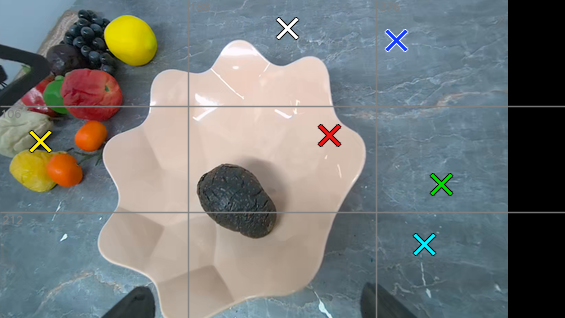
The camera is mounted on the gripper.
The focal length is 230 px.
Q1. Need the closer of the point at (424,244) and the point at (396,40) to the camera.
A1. The point at (424,244)

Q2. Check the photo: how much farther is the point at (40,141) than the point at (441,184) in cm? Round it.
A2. 17 cm

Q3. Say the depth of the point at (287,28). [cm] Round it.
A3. 35 cm

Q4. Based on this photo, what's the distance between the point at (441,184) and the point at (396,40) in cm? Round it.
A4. 18 cm

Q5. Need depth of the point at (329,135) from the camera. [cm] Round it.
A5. 21 cm

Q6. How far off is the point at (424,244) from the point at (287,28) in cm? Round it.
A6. 31 cm

